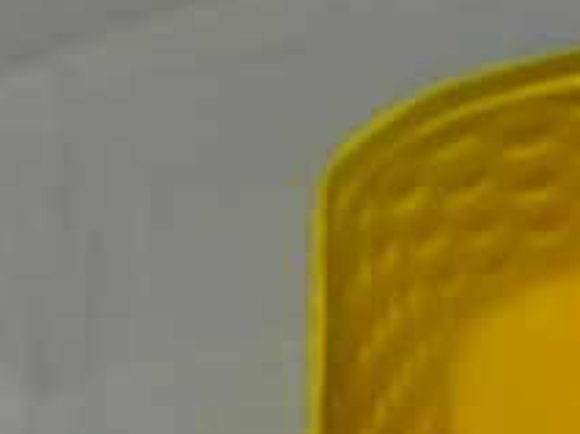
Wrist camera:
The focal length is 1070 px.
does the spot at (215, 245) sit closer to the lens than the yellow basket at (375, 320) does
no
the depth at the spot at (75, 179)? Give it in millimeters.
around 491 mm
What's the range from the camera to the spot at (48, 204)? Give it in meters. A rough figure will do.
around 0.48 m
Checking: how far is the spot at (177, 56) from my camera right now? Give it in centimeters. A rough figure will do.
around 53 cm
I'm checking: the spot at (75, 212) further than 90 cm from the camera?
no
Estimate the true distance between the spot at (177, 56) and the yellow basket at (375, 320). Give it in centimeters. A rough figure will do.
around 25 cm
